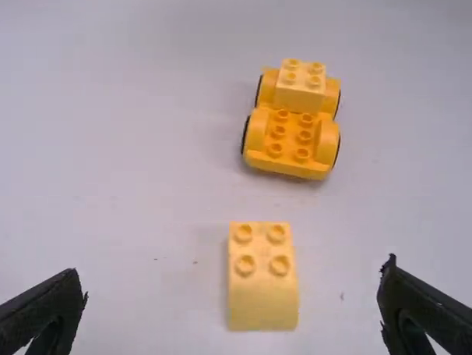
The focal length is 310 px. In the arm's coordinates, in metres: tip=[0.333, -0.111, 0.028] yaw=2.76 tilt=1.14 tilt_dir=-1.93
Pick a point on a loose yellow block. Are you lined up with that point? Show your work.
Loose yellow block: pixel (262, 276)
Spot straight below the gripper: (238, 332)
Offset right in the picture ≈ 0.012 m
Offset up in the picture ≈ 0.020 m
Picture right, in the arm's axes = (cos(yaw), sin(yaw)) = (cos(2.76), sin(2.76)) = (-0.928, 0.372)
Picture up, in the arm's axes = (-sin(yaw), cos(yaw)) = (-0.372, -0.928)
Move = offset right · picture right + offset up · picture up = 0.012 · (-0.928, 0.372) + 0.020 · (-0.372, -0.928) = (-0.019, -0.014) m
Target = tip + move = (0.333, -0.111) + (-0.019, -0.014) = (0.314, -0.125) m
Distance to move = √((-0.019)² + (-0.014)²) = 0.024 m
Lined up (within 0.02 m)? 0.024 ≥ 0.02, so no
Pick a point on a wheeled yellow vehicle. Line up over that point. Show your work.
Wheeled yellow vehicle: pixel (294, 123)
Spot straight below the gripper: (238, 332)
Offset right in the picture ≈ 0.041 m
Offset up in the picture ≈ 0.121 m
Picture right, in the arm's axes = (cos(yaw), sin(yaw)) = (cos(2.76), sin(2.76)) = (-0.928, 0.372)
Picture up, in the arm's axes = (-sin(yaw), cos(yaw)) = (-0.372, -0.928)
Move = offset right · picture right + offset up · picture up = 0.041 · (-0.928, 0.372) + 0.121 · (-0.372, -0.928) = (-0.083, -0.097) m
Target = tip + move = (0.333, -0.111) + (-0.083, -0.097) = (0.250, -0.208) m
Distance to move = √((-0.083)² + (-0.097)²) = 0.128 m
Lined up before the move (within 0.02 m)? 0.128 ≥ 0.02, so no
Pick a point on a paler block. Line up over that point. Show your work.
Paler block: pixel (301, 89)
Spot straight below the gripper: (238, 332)
Offset right in the picture ≈ 0.046 m
Offset up in the picture ≈ 0.136 m
Picture right, in the arm's axes = (cos(yaw), sin(yaw)) = (cos(2.76), sin(2.76)) = (-0.928, 0.372)
Picture up, in the arm's axes = (-sin(yaw), cos(yaw)) = (-0.372, -0.928)
Move = offset right · picture right + offset up · picture up = 0.046 · (-0.928, 0.372) + 0.136 · (-0.372, -0.928) = (-0.093, -0.109) m
Target = tip + move = (0.333, -0.111) + (-0.093, -0.109) = (0.240, -0.220) m
Distance to move = √((-0.093)² + (-0.109)²) = 0.143 m
Lined up before the move (within 0.02 m)? 0.143 ≥ 0.02, so no
